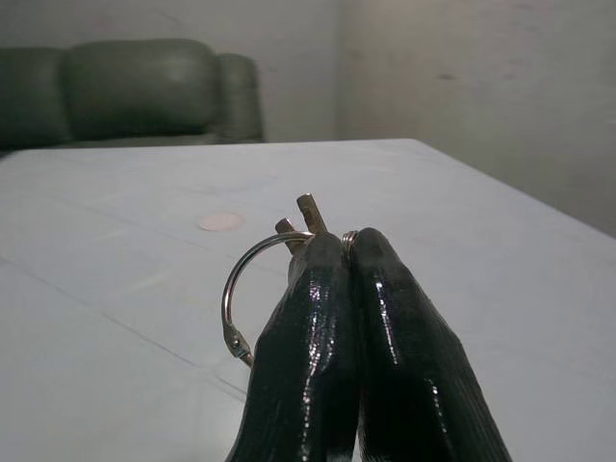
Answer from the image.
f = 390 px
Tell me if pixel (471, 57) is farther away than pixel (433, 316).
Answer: Yes.
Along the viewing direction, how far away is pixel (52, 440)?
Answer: 18.9cm.
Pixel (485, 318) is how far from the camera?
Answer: 27.3cm.
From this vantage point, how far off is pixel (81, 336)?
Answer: 25.7cm.
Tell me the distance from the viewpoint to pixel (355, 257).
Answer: 8.3cm.
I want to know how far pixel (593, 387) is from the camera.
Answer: 21.7cm.
